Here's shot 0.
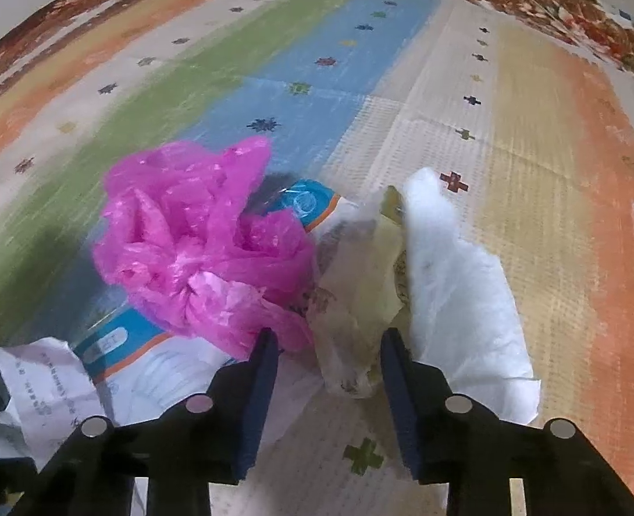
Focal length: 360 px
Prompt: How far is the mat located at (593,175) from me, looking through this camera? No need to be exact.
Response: Approximately 239 millimetres

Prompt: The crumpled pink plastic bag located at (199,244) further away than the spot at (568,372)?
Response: Nope

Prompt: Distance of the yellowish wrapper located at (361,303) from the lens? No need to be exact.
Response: Approximately 128 millimetres

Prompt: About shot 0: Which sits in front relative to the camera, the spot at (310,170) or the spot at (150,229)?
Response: The spot at (150,229)

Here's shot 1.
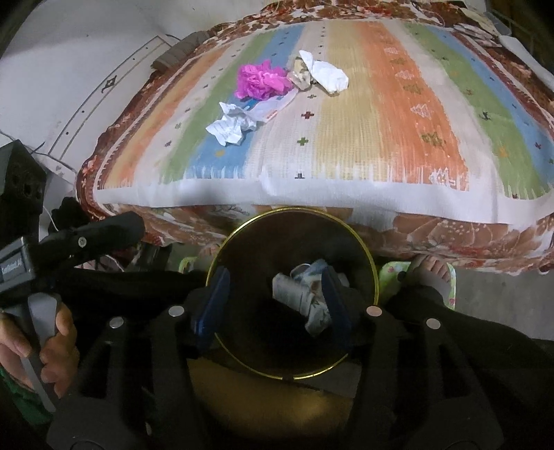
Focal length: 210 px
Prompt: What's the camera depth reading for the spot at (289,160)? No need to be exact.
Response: Approximately 285 millimetres

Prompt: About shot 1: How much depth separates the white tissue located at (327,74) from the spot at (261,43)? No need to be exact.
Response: Approximately 296 millimetres

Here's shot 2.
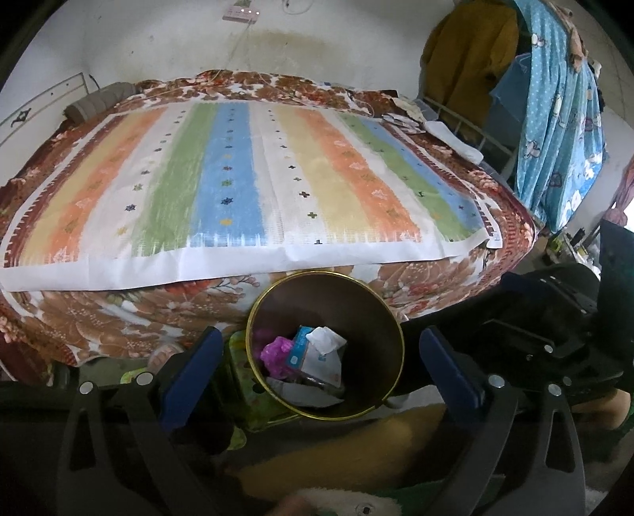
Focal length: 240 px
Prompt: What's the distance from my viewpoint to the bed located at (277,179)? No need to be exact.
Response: Approximately 473 millimetres

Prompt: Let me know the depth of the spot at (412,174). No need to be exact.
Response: Approximately 675 millimetres

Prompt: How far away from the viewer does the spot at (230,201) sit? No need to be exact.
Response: Approximately 400 millimetres

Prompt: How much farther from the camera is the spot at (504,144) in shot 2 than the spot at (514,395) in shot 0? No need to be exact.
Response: 716 millimetres

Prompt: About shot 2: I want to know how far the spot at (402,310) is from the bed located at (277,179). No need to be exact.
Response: Approximately 532 millimetres

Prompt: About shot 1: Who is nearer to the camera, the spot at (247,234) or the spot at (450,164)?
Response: The spot at (450,164)

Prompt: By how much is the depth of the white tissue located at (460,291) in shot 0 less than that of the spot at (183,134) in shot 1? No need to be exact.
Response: 290 millimetres

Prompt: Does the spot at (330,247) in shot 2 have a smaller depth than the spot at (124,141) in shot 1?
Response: Yep

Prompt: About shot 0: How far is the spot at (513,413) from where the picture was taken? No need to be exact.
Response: Approximately 115 millimetres

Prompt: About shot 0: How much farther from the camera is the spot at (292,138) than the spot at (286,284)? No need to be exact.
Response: Approximately 108 millimetres

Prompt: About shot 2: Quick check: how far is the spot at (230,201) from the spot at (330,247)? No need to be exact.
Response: Approximately 195 millimetres

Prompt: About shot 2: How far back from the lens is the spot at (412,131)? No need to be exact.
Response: Approximately 1068 millimetres

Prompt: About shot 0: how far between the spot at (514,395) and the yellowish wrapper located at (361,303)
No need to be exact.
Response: Approximately 72 millimetres

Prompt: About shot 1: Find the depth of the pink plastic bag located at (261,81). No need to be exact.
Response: Approximately 333 millimetres

